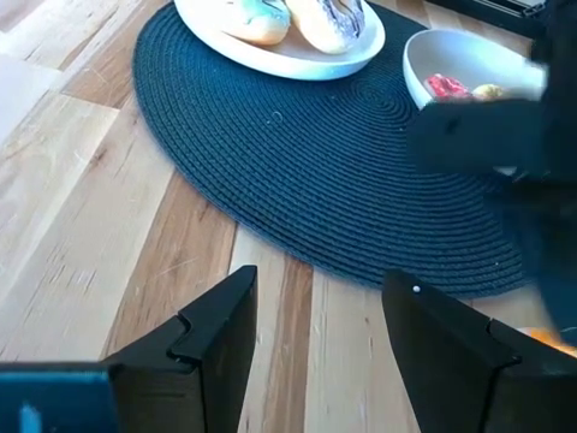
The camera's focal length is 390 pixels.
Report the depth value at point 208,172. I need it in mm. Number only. 232
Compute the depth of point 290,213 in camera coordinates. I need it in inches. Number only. 9.0
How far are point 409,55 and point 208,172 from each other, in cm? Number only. 23.5
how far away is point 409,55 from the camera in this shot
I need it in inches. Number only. 14.0
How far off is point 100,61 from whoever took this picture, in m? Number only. 0.270
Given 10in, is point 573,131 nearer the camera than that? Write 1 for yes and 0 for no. 1
